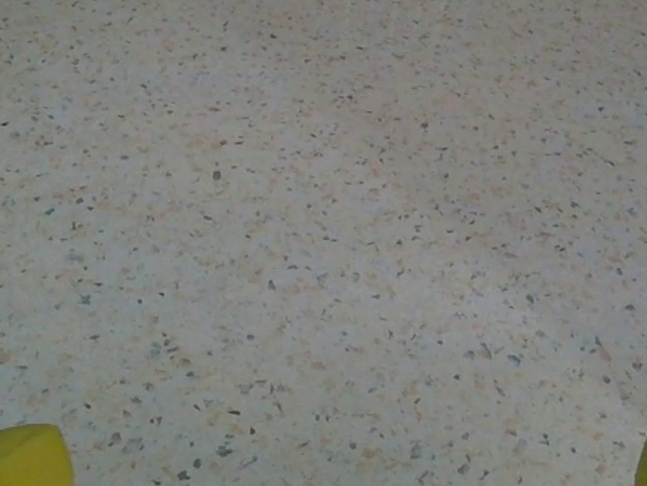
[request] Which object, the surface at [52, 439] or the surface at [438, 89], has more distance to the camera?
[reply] The surface at [438, 89].
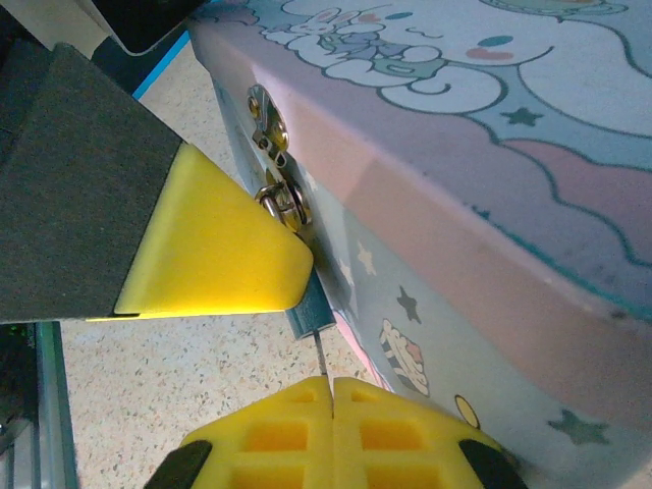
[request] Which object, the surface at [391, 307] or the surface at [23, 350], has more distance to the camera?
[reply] The surface at [23, 350].
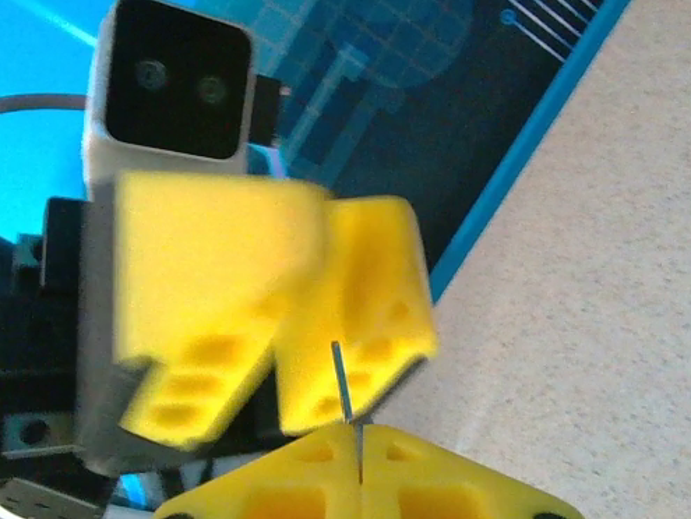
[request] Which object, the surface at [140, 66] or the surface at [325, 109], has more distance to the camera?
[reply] The surface at [325, 109].
